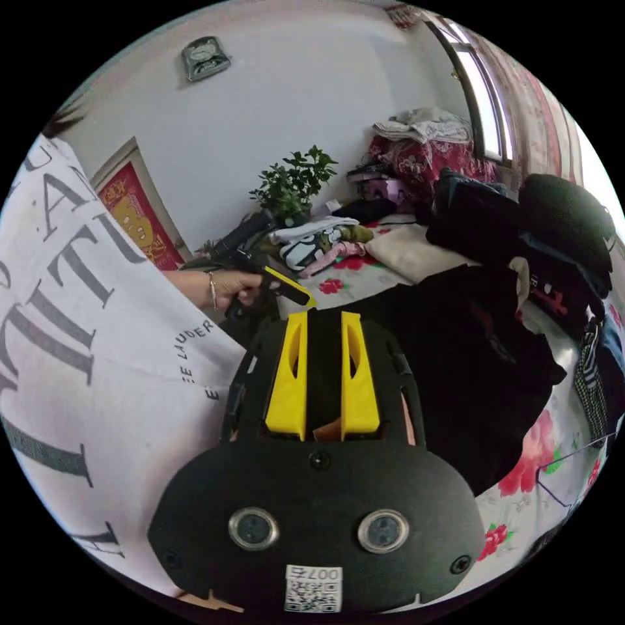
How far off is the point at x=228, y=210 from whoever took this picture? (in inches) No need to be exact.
Close to 42 in.
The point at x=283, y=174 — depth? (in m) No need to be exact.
0.75 m from the camera.
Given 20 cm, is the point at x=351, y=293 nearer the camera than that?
nope
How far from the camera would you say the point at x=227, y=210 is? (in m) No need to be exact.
Roughly 1.07 m from the viewpoint.
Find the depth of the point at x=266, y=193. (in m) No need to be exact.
Depth: 0.86 m.
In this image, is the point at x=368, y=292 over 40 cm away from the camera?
yep
